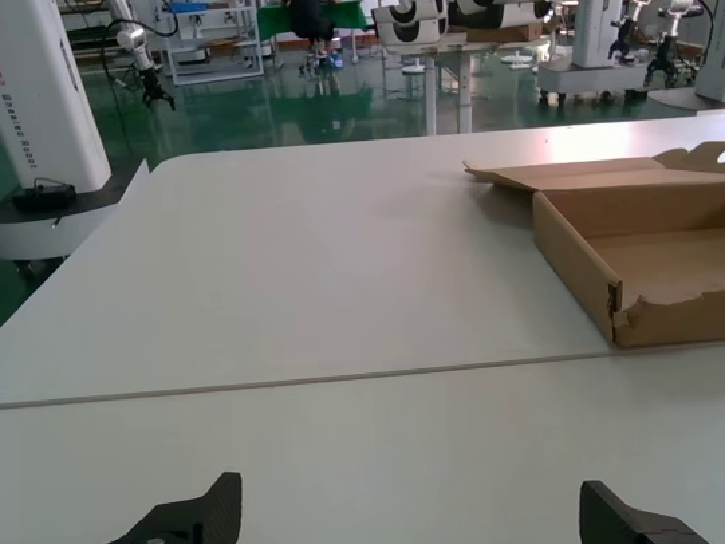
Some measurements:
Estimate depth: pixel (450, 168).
0.74 m
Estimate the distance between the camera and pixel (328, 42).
4.87 m
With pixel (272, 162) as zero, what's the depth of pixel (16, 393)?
-0.43 m
